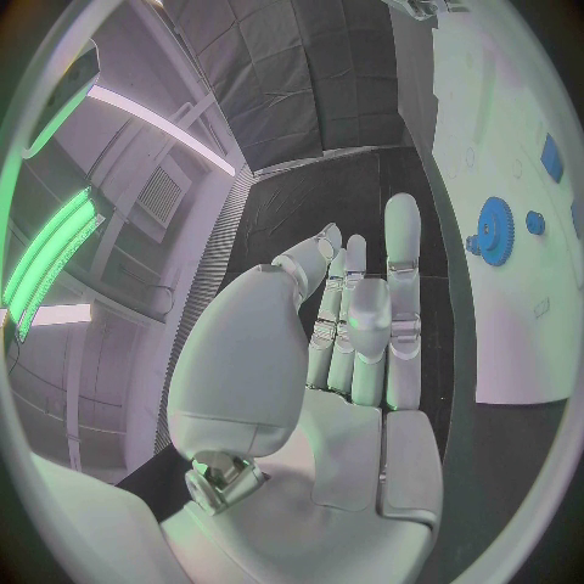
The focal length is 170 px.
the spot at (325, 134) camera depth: 962 mm.
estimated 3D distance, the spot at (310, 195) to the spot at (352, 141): 474 mm.
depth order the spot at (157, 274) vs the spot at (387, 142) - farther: The spot at (157, 274).
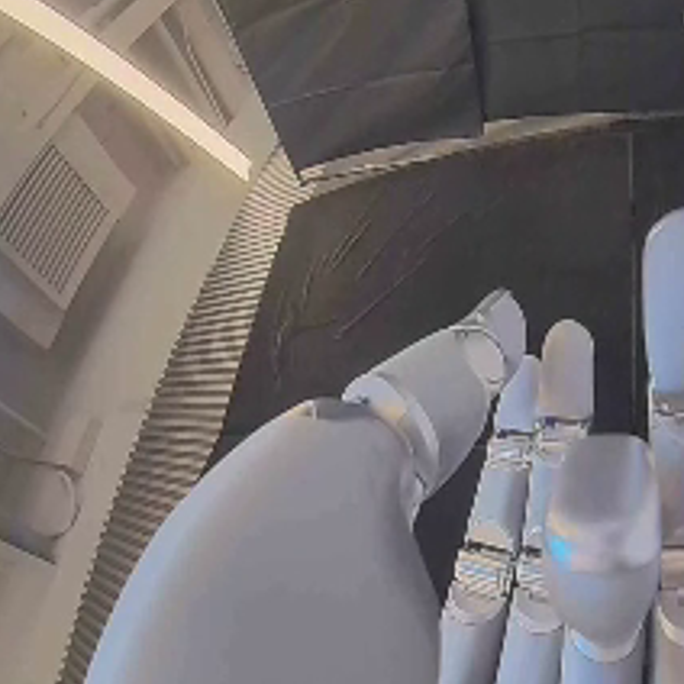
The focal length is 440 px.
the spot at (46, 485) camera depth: 1499 mm.
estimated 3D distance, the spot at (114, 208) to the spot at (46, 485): 1065 mm.
